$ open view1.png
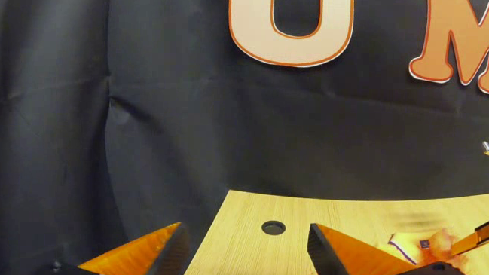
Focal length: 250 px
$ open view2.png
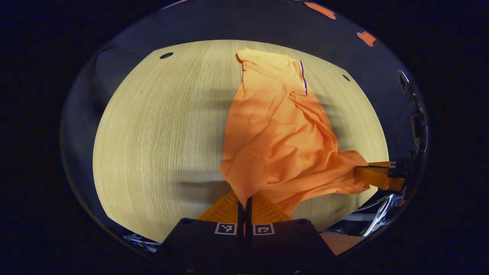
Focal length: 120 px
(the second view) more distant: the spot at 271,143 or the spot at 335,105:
The spot at 335,105.
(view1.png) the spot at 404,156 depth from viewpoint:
49.7 centimetres.
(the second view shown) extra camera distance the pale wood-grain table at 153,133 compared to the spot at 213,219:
9.5 centimetres.
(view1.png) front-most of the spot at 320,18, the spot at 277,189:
The spot at 320,18.
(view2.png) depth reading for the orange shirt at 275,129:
19.9 centimetres.
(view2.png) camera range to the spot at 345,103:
28.1 centimetres.
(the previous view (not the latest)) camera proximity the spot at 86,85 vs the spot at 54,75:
The spot at 54,75.
